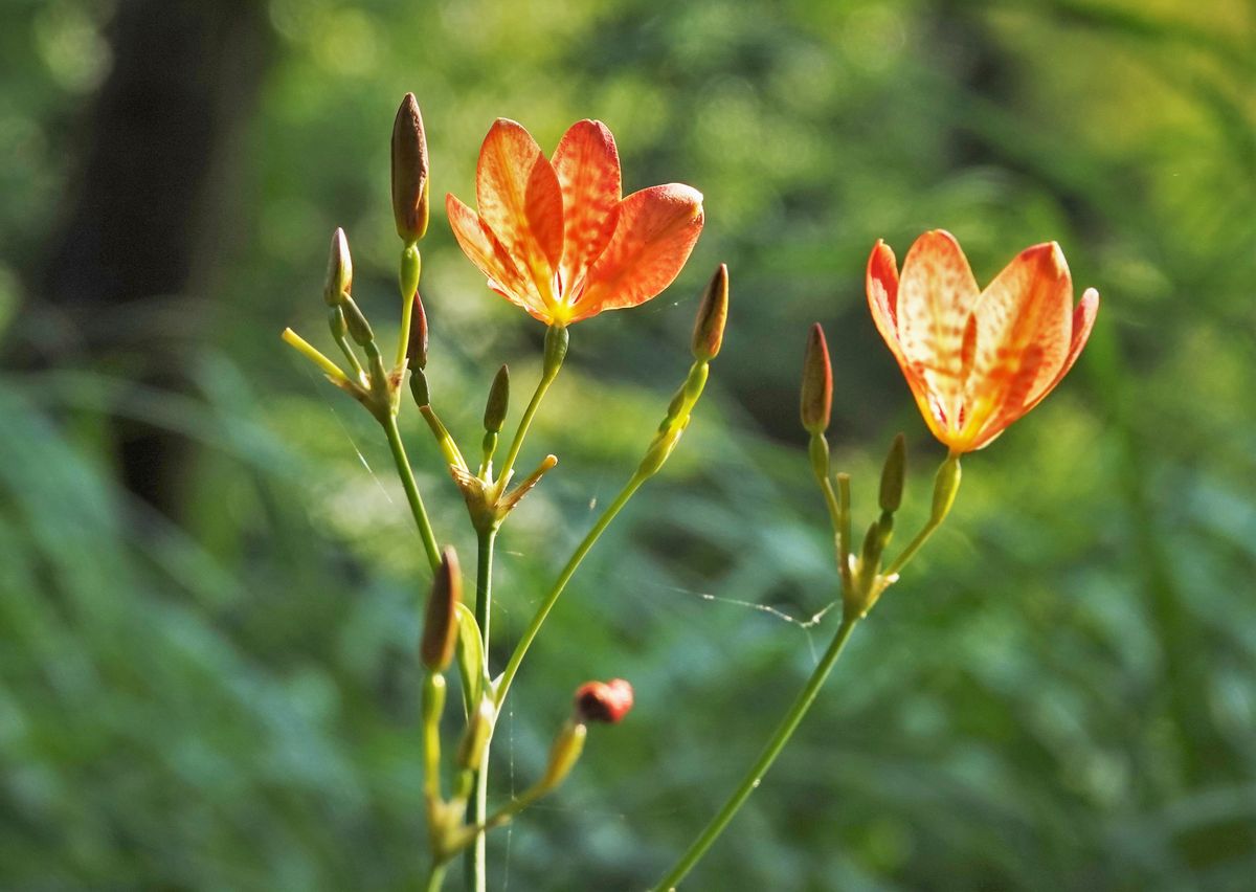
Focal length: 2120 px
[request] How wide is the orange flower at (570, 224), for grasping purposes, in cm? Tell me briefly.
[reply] The width of the orange flower at (570, 224) is 3.5 cm.
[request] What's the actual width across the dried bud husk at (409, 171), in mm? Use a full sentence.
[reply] A grasp on the dried bud husk at (409, 171) requires a jaw opening of about 5 mm.
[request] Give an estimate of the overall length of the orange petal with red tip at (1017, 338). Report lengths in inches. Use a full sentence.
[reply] The overall length of the orange petal with red tip at (1017, 338) works out to 1.1 in.
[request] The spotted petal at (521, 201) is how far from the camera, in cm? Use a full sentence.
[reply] Relative to the camera, the spotted petal at (521, 201) sits at a depth of 29.8 cm.
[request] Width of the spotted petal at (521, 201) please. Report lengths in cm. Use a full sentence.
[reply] To fit around the spotted petal at (521, 201), the fingers should spread 1.2 cm.
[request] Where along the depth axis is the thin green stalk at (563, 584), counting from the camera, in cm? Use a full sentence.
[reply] Seen from the camera, the thin green stalk at (563, 584) lies at a depth of 27.2 cm.
